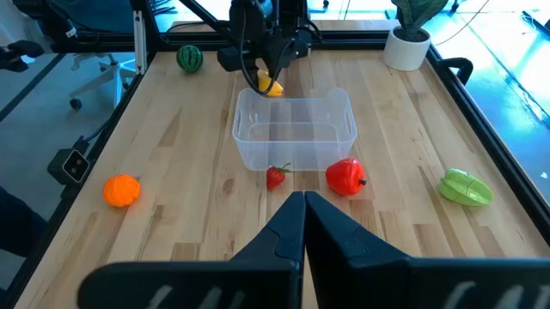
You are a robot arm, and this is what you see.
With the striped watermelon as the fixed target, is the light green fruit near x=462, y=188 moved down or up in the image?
up
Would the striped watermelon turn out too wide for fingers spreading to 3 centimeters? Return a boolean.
true
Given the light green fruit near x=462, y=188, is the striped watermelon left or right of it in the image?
left
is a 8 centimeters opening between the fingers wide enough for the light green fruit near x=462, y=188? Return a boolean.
true
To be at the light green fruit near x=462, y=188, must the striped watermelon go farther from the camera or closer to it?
closer
